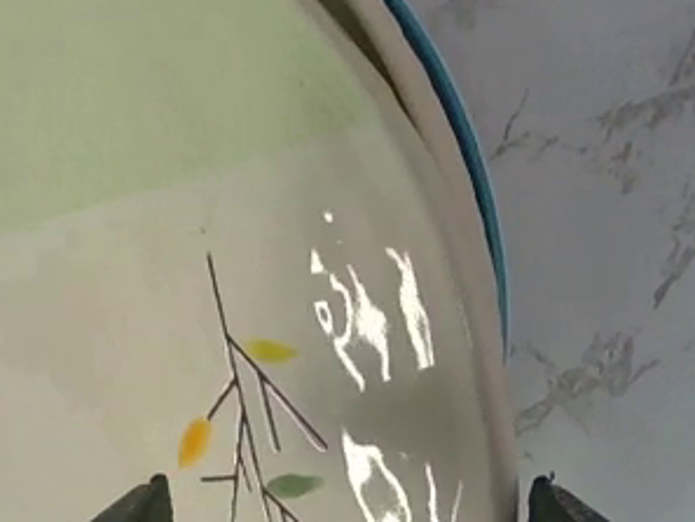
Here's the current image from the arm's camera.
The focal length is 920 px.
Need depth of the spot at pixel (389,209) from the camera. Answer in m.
About 0.148m
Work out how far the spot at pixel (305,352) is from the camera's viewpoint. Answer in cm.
About 16.8cm
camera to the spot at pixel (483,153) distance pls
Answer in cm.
About 20.5cm
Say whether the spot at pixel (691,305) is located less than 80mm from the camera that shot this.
No
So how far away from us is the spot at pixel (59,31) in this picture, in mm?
About 190mm
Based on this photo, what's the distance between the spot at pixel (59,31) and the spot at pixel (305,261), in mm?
About 73mm
